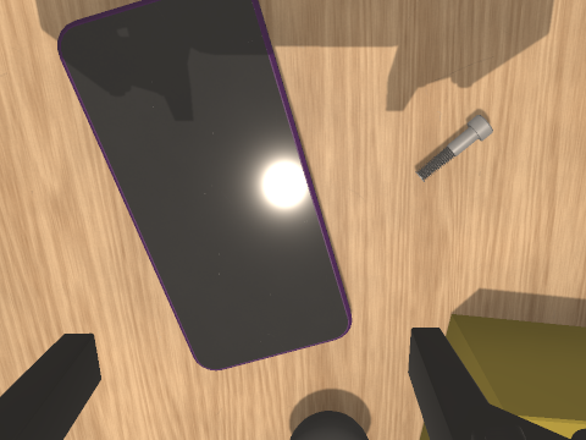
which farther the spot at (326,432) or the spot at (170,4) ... The spot at (326,432).
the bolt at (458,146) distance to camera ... 18.8 centimetres.
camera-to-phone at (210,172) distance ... 19.3 centimetres.
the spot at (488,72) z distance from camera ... 18.6 centimetres.
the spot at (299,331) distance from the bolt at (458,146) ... 10.5 centimetres.
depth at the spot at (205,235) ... 20.2 centimetres.
